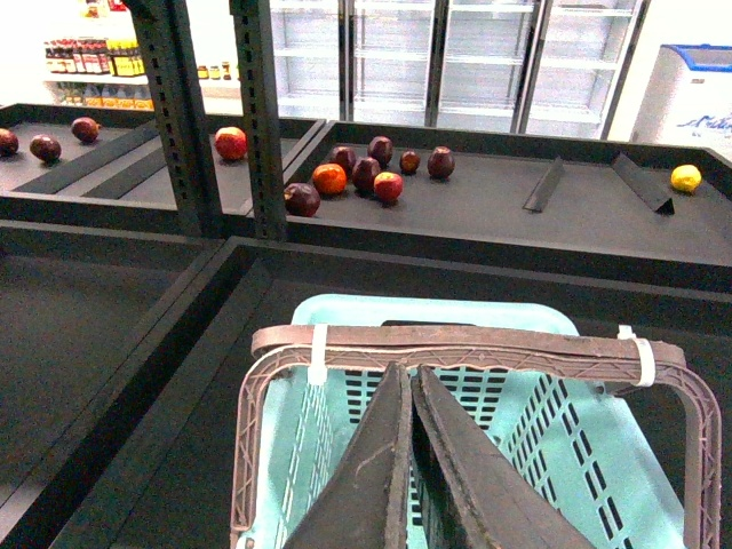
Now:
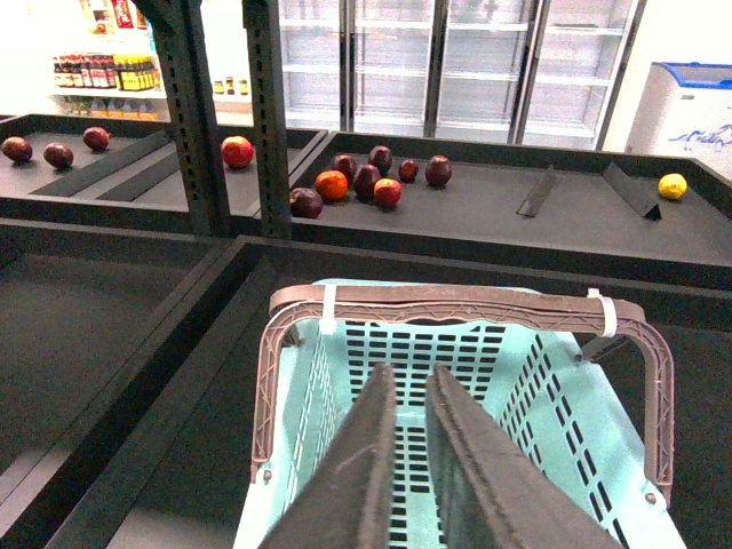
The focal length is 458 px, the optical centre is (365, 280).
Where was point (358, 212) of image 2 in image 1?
[357, 208]
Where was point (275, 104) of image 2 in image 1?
[266, 96]
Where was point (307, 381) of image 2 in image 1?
[298, 414]
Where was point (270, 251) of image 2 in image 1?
[263, 253]
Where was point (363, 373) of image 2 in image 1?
[361, 394]
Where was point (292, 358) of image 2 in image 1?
[280, 394]
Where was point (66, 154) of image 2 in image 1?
[53, 147]
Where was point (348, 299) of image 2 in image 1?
[341, 342]
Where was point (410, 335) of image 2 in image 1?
hidden
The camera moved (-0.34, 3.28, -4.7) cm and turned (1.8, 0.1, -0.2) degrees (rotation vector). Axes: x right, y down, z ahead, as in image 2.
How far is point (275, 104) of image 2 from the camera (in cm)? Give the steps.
Match in image 1: (266, 96)
Lens distortion: small
Without the rotation = (266, 96) rotated by (-1.8, -0.1, 0.2) degrees = (267, 112)
Parallax in x = 267 − 275 = -8 px, too small to triangulate
Estimated depth ≈ 76.3 cm
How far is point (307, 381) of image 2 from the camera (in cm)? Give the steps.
Match in image 1: (298, 414)
Lens distortion: small
Without the rotation = (298, 414) rotated by (-1.8, -0.1, 0.2) degrees = (296, 430)
Parallax in y = 430 − 381 = 49 px
Pixels from centre = 430 − 280 = 150 px
Depth = (focal length × move down − pixels from centre × move ahead) ÷ parallax = (458 × 3.28 − 150 × (-4.7)) ÷ 49 = (1502.24 − (-705)) ÷ 49 = 2207.24 ÷ 49 = 45.0 cm
